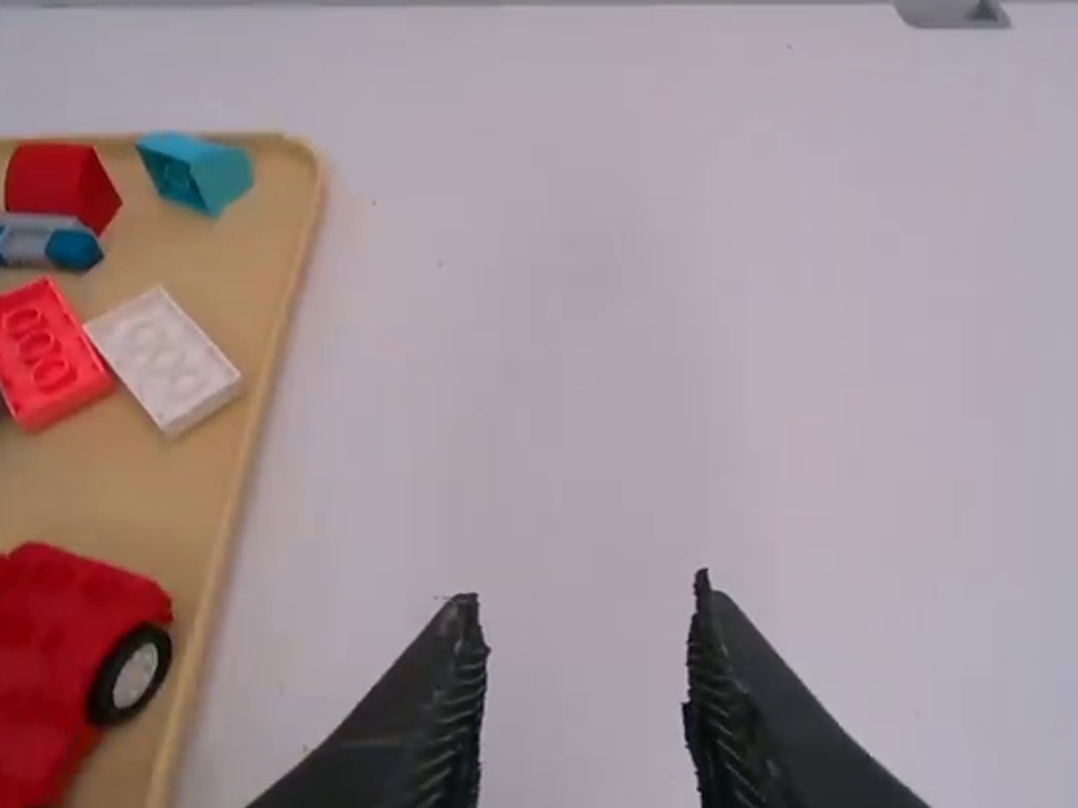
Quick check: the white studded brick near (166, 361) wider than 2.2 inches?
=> no
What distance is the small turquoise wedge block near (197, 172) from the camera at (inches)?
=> 13.0 inches
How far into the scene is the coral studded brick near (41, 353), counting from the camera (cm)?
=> 27.8 centimeters
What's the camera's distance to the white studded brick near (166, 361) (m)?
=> 0.277 meters
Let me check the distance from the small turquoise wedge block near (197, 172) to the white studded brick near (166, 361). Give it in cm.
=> 9.9 centimeters
